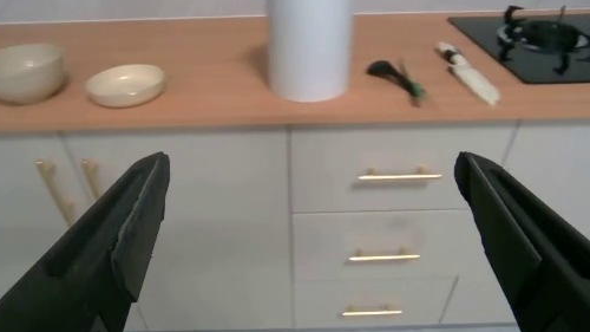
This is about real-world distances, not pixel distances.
[request] How much is the distance from the point at column 497, row 17 to the point at column 389, row 329?
[reply] I'd say 0.894 m.
[request] Farther one, the point at column 358, row 124 or the point at column 497, row 17?
[reply] That's the point at column 497, row 17.
[request] Need depth of the point at column 495, row 13 from the camera.
[reply] It's about 1.076 m away.
[request] Depth estimate for the point at column 470, row 240, please.
[reply] Roughly 0.820 m.
[request] Distance of the point at column 445, row 249 from the lens?
[reply] Somewhere near 0.831 m.
